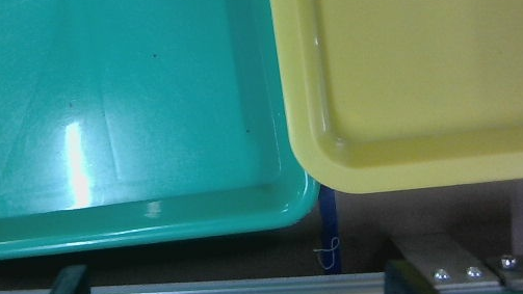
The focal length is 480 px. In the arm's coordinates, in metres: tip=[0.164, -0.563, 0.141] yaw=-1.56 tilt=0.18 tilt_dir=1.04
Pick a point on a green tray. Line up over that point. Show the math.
Green tray: at (75, 6)
Where the gripper would land: (253, 190)
Offset right in the image ≈ -0.110 m
Offset up in the image ≈ 0.117 m
Image right, in the arm's axes = (cos(yaw), sin(yaw)) = (cos(-1.56), sin(-1.56)) = (0.011, -1.000)
Image up, in the arm's axes = (-sin(yaw), cos(yaw)) = (1.000, 0.011)
Move = offset right * image right + offset up * image up = -0.110 * (0.011, -1.000) + 0.117 * (1.000, 0.011) = (0.116, 0.111) m
Target = tip + move = (0.164, -0.563) + (0.116, 0.111) = (0.280, -0.452) m
Distance to move = sqrt(0.116^2 + 0.111^2) = 0.161 m
Already lined up (within 0.02 m)? 0.161 >= 0.02, so no
